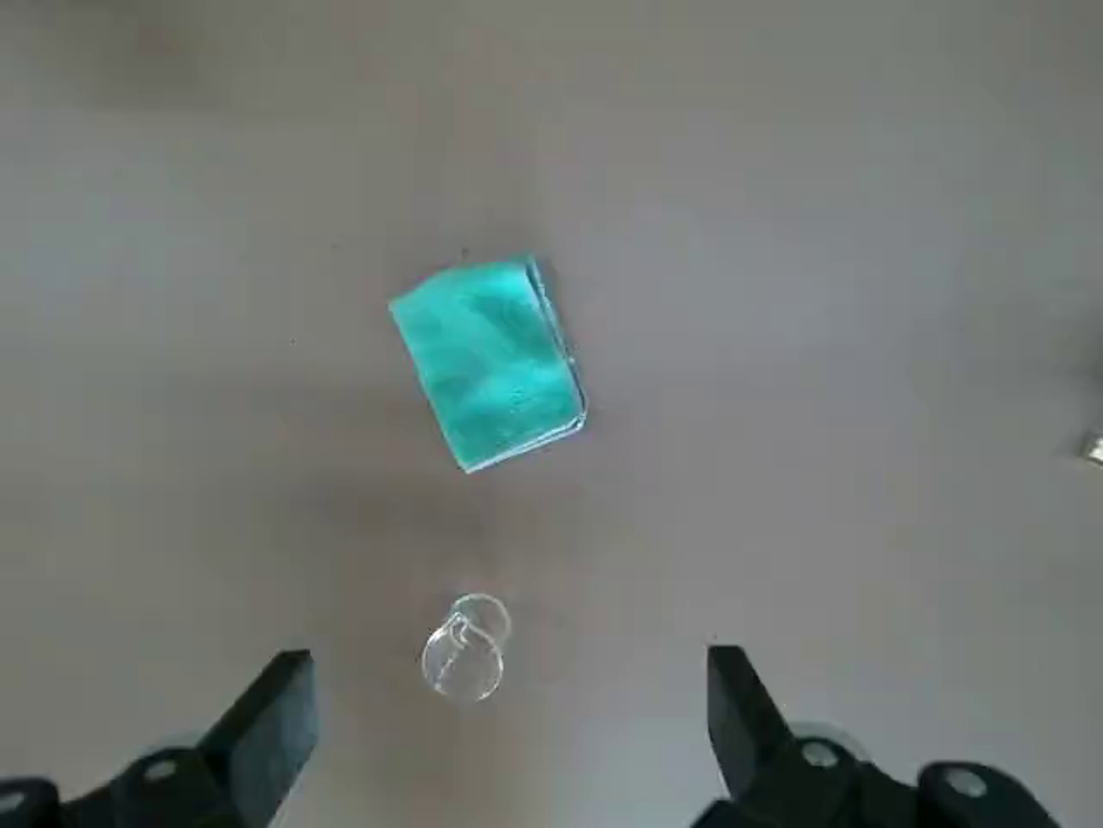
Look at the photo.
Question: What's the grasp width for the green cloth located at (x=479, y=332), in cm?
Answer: ~11.5cm

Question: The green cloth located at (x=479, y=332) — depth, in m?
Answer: ~0.505m

